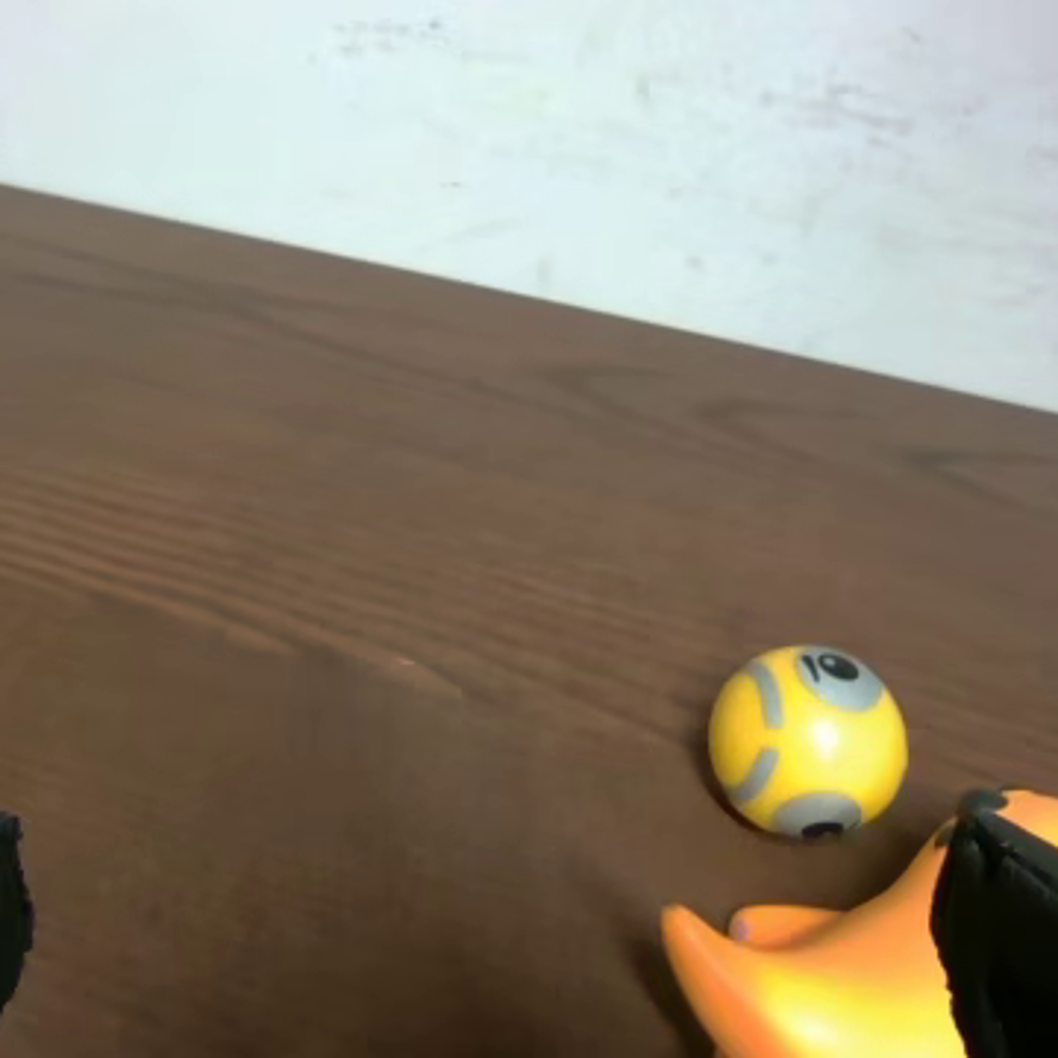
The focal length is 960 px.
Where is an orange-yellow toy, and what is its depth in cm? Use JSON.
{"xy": [824, 983], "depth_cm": 20.2}
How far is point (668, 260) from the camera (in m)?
0.593
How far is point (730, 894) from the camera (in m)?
0.283
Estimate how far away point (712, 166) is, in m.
0.557
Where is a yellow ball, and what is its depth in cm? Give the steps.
Position in the image: (803, 721)
Endpoints: (709, 742), (903, 742)
Apparent size = 903 - 709 = 194 px
Actual size: about 5.6 cm
Distance = focal length * actual size / apparent size = 960 * 5.6 / 194 = 27.7 cm
